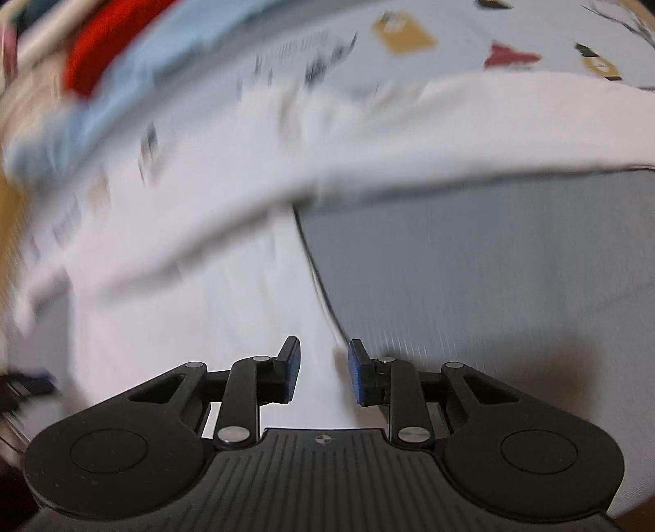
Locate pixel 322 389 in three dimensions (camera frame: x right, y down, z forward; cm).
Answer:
(-0.2, 8.3, 21.1)

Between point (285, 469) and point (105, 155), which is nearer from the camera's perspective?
point (285, 469)

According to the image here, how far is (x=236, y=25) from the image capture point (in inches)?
18.64

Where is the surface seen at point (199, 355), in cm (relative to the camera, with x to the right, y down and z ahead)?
(-11.6, 7.6, 26.3)

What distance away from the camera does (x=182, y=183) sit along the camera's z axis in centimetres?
35.7

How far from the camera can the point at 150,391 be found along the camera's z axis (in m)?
0.071

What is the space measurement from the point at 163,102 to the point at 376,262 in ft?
1.847

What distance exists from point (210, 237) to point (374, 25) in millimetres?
370

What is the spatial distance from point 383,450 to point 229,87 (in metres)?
0.502

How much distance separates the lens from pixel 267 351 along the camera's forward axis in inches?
9.27

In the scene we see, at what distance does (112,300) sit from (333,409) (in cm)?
33.5

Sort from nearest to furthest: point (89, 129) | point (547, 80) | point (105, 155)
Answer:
point (547, 80), point (105, 155), point (89, 129)

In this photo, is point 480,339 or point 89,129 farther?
point 89,129

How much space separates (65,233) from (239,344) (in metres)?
0.602

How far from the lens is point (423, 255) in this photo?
0.704 feet

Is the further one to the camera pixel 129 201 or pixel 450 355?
pixel 129 201

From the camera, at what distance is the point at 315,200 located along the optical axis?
0.265 meters

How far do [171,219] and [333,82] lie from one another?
0.841 feet

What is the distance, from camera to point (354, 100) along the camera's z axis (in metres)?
0.288

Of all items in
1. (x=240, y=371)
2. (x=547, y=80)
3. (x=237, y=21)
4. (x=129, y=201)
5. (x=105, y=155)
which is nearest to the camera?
(x=240, y=371)

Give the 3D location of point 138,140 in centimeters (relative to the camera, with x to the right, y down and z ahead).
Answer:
(-36.2, -26.0, 47.6)

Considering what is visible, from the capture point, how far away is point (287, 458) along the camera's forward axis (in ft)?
0.165

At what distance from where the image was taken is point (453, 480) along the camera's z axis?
0.042m
